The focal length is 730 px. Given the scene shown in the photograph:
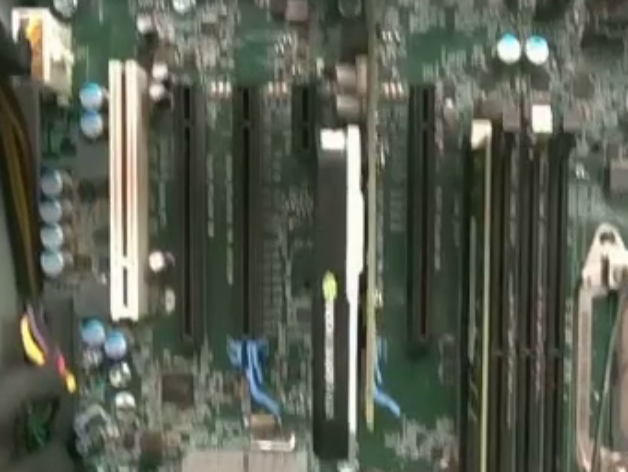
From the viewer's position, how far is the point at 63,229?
260mm

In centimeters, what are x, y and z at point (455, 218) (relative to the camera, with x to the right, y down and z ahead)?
(5.1, -0.6, 25.8)

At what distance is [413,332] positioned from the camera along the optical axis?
25.4 centimetres

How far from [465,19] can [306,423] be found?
6.08 inches

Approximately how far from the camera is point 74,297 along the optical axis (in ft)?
0.857

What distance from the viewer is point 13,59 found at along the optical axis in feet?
0.693

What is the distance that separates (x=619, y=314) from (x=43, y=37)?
8.54 inches

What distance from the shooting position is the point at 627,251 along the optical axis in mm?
253

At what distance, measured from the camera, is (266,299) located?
0.261 m

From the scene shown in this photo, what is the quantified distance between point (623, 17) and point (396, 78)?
0.269ft

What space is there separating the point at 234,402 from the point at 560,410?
0.384ft

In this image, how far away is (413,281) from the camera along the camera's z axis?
25.4 centimetres

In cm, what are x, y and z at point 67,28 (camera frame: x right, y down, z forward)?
(-8.6, -7.2, 26.4)

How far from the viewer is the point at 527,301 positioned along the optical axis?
0.253m

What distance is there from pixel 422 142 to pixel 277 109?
5.3 cm

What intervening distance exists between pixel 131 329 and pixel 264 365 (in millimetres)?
49

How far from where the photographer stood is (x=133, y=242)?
0.822 feet

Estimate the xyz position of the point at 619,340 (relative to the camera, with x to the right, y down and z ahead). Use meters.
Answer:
(0.110, 0.037, 0.252)
